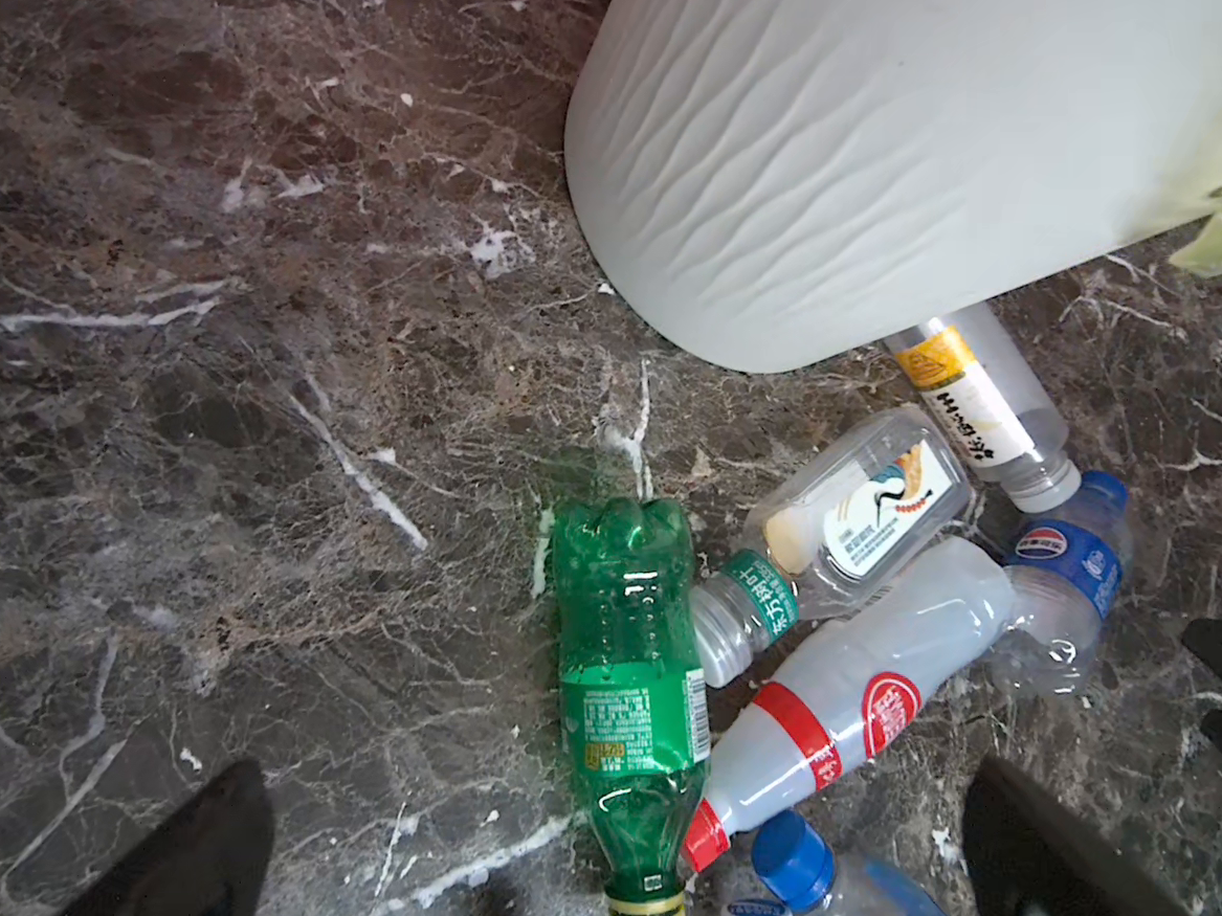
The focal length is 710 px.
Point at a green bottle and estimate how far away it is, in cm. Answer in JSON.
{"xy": [635, 710], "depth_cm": 26.9}
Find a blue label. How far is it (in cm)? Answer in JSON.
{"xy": [1053, 543], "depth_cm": 40.9}
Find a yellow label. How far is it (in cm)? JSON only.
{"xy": [935, 360], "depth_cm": 41.9}
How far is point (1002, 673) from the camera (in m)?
0.400
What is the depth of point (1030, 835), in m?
0.081
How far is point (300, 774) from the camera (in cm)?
27.1
